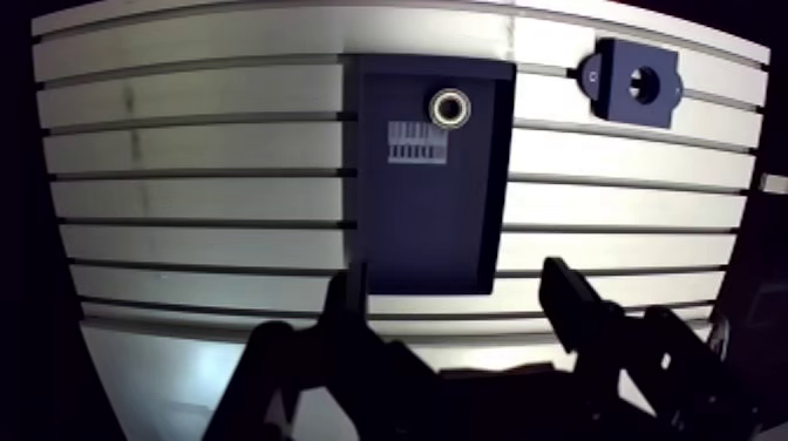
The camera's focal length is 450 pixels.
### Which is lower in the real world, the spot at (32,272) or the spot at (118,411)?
The spot at (118,411).

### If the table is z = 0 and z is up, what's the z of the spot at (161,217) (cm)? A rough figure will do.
0 cm.

